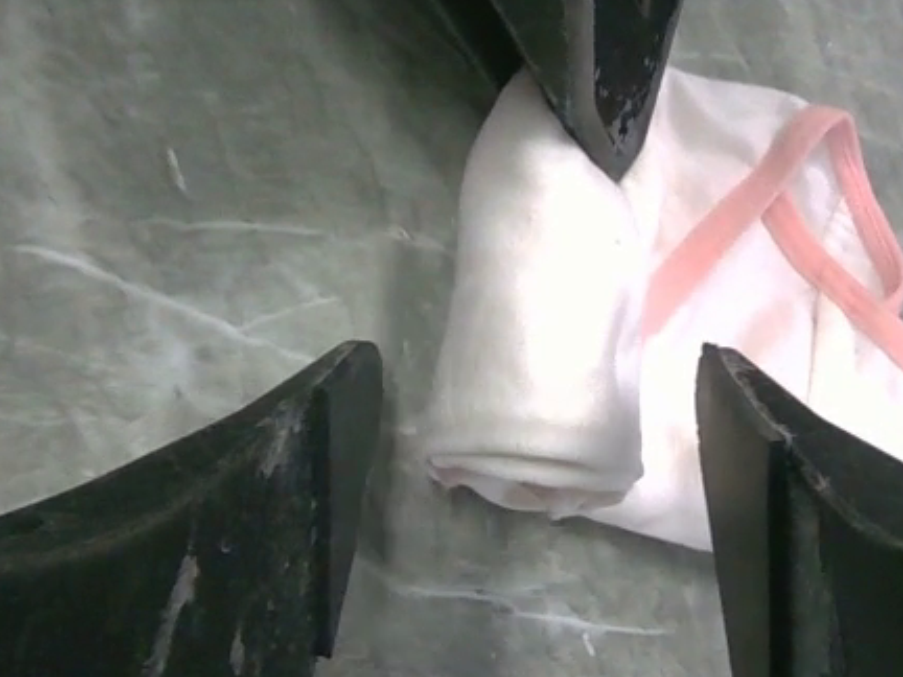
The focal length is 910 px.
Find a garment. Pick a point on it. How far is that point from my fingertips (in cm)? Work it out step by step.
Where the fingertips would meet: at (539, 369), depth ≈ 14.9 cm
Garment: at (726, 249), depth ≈ 20.6 cm
Forward = object depth - fingertip depth = 20.6 - 14.9 = 5.7 cm
Right of the fingertips ≈ 4.0 cm
Down from the fingertips ≈ -2.0 cm
Straight-line distance = sqrt(forward^2 + right^2 + down^2) = sqrt(5.7^2 + 4.0^2 + (-2.0)^2) = 7.2 cm
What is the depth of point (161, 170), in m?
0.160
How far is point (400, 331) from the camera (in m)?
0.174
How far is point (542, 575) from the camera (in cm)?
17.7
